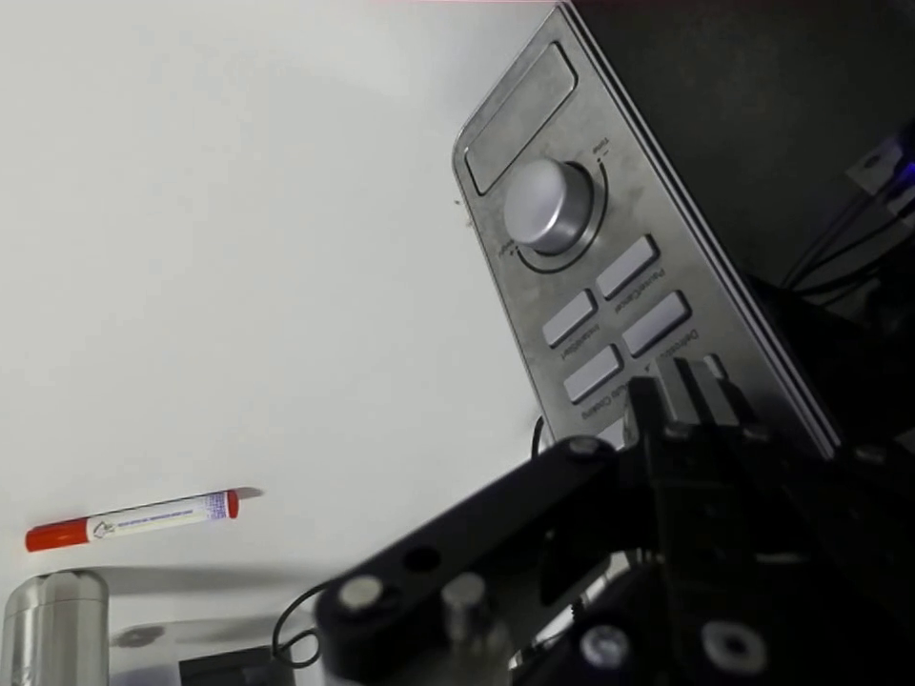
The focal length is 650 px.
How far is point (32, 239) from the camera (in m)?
0.272
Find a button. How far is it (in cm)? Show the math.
Position in the image: (657, 323)
Opposite edges: (628, 346), (684, 301)
Size in the image = sqrt((684 - 628)**2 + (346 - 301)**2) = 72 px
Actual size ~ 2.2 cm
Distance from the camera = focal length * actual size / size in the image = 650 * 2.2 / 72 = 19.9 cm
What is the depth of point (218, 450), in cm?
46.1
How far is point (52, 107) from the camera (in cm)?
23.1
